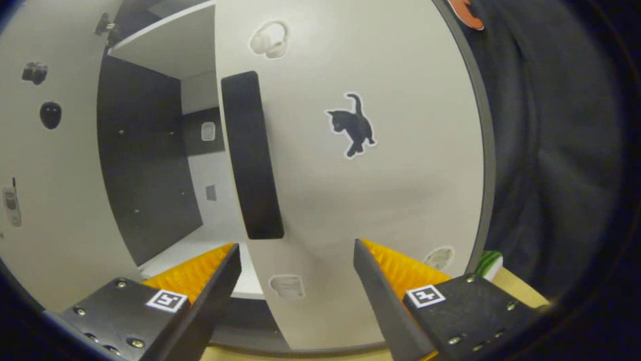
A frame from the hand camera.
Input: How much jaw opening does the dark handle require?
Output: 3.0 centimetres
